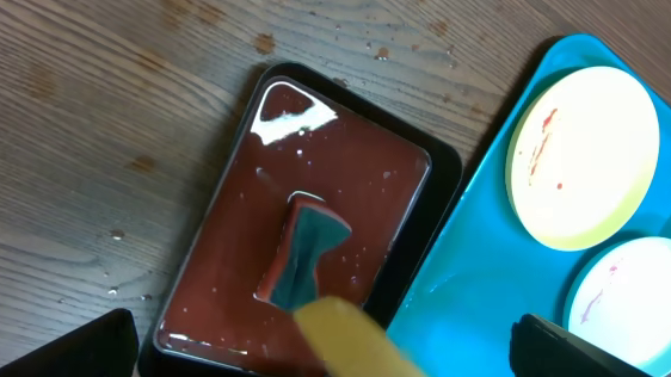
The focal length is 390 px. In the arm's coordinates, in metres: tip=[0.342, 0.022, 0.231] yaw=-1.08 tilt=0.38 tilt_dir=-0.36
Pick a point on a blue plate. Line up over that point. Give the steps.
Blue plate: pixel (494, 277)
Spot straight below the gripper: (241, 176)
Gap right in the image ≈ 0.263 m
Gap up in the image ≈ -0.118 m
Image right, in the arm's axes = (cos(yaw), sin(yaw)) = (cos(-1.08), sin(-1.08)) = (0.471, -0.882)
Image up, in the arm's axes = (-sin(yaw), cos(yaw)) = (0.882, 0.471)
Move = gap right × image right + gap up × image up = 0.263 × (0.471, -0.882) + (-0.118) × (0.882, 0.471) = (0.020, -0.288) m
New position = tip + move = (0.342, 0.022) + (0.020, -0.288) = (0.362, -0.266) m
Distance to move = √(0.020² + (-0.288)²) = 0.289 m
Lined up before moving (within 0.02 m)? 0.289 ≥ 0.02, so no
